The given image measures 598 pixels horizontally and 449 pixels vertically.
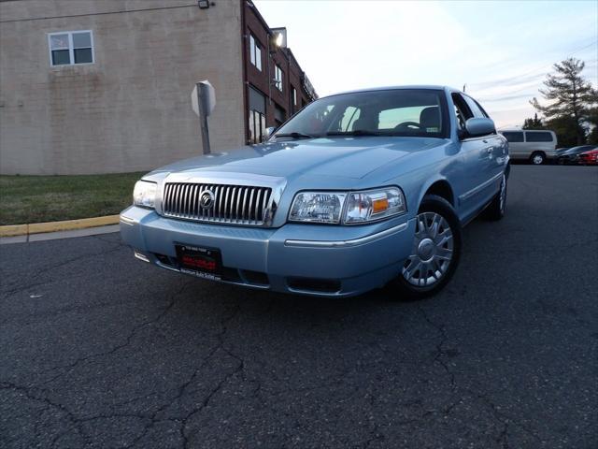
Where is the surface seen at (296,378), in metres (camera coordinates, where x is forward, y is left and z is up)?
(2.19, 0.01, -0.75)

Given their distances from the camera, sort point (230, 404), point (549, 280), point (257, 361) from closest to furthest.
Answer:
point (230, 404)
point (257, 361)
point (549, 280)

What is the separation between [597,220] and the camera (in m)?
5.70

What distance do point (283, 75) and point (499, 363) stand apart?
87.5ft

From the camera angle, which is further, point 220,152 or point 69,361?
point 220,152

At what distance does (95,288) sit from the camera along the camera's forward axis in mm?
3520

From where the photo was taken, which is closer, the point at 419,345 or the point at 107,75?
the point at 419,345

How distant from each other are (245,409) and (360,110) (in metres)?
2.80

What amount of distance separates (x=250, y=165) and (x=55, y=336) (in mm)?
1560

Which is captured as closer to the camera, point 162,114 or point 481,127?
point 481,127

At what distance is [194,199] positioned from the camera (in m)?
2.66

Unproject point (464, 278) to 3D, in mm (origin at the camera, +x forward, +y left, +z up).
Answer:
(3598, -1323, -428)

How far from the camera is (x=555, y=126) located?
2265 inches

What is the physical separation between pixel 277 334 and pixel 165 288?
1.22 m

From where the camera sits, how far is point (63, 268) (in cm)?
406

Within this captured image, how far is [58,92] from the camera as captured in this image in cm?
1716

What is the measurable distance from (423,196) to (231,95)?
15.0 meters

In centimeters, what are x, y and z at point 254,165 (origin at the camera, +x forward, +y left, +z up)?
(271, 27, 36)

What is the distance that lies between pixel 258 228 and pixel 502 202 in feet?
14.4

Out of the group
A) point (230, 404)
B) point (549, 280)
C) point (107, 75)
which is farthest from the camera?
point (107, 75)

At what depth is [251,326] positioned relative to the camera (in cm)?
276

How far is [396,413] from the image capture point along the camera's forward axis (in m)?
1.91

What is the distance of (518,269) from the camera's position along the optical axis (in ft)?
12.4
